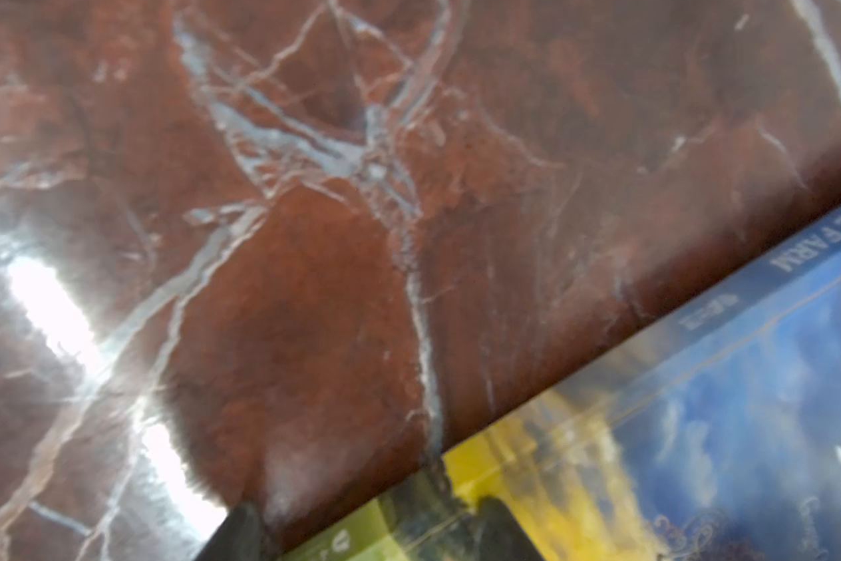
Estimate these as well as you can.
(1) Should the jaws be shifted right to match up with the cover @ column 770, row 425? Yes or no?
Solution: yes
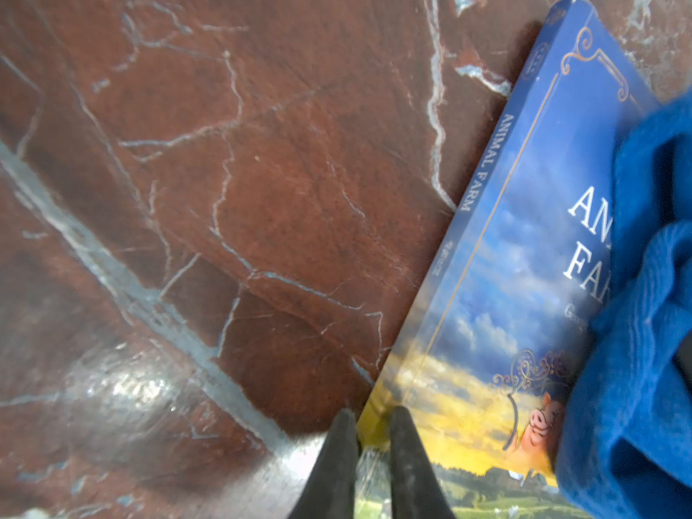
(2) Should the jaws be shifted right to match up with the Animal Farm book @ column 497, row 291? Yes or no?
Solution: yes
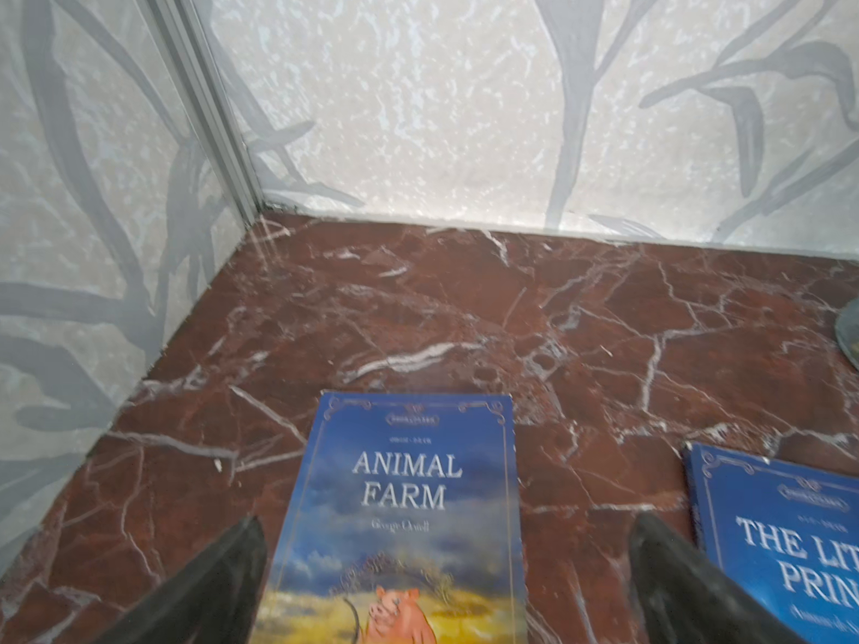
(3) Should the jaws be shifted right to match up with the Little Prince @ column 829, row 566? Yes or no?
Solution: yes
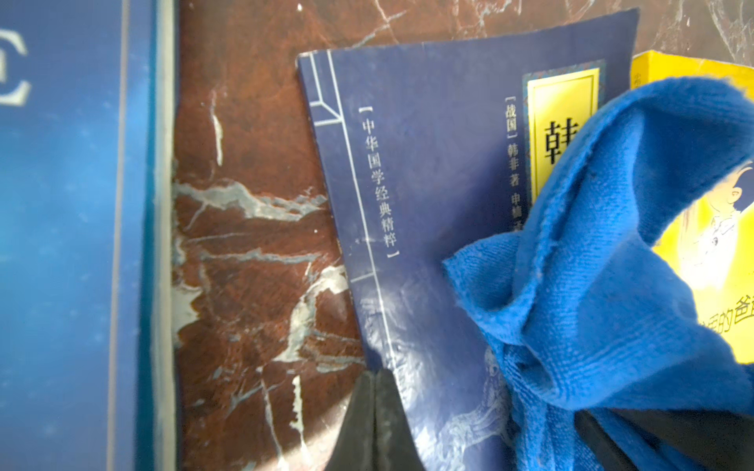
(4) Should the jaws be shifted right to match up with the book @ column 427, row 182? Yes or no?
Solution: yes
